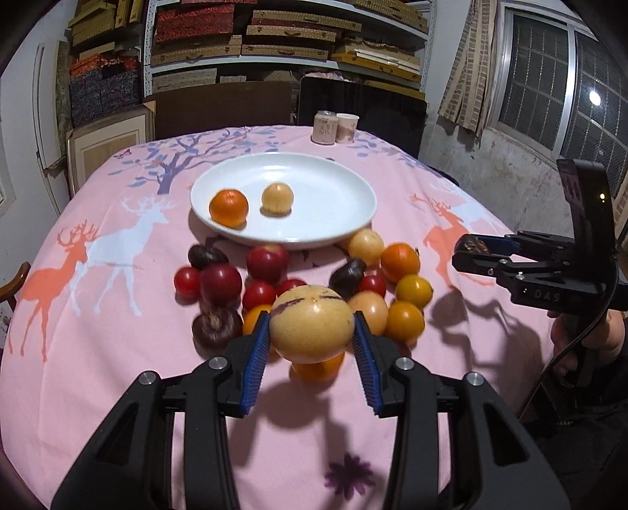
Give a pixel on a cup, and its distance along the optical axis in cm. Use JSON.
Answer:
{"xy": [346, 128], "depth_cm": 60.3}

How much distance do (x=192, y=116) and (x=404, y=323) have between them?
1461mm

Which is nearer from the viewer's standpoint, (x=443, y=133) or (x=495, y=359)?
(x=495, y=359)

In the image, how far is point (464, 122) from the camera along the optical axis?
1.142 metres

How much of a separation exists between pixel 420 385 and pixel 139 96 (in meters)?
1.692

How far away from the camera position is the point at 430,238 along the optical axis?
31.5cm

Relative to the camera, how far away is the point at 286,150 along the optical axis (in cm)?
53.6

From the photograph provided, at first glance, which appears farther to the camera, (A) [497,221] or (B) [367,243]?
(A) [497,221]

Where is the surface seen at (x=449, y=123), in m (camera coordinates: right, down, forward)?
(1.023, -0.996, 1.356)

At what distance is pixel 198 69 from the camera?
969 mm

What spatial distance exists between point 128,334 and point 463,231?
1.587 feet

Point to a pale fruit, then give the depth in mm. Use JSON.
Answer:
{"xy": [278, 198], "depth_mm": 298}

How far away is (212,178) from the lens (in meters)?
0.333

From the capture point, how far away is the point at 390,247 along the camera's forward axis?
0.244m

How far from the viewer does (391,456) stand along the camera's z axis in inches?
4.65

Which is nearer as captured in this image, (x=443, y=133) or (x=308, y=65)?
(x=308, y=65)

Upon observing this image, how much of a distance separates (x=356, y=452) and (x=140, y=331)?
195 millimetres

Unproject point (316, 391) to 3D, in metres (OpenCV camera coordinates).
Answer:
(0.004, 0.097, 0.157)

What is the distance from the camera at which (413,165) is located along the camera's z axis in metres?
0.552
